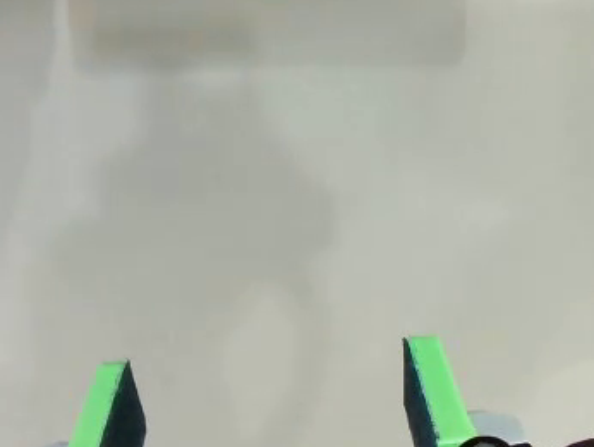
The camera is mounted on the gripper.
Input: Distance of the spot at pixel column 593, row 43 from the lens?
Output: ~35.7 centimetres
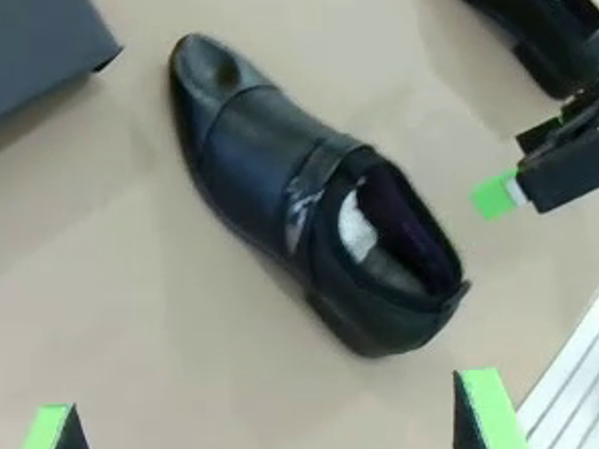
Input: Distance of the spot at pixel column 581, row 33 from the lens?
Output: ~63.6 centimetres
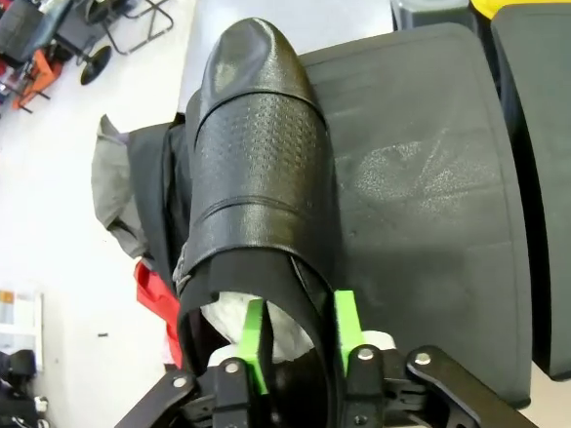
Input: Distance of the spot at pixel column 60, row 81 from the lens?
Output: ~251.6 centimetres
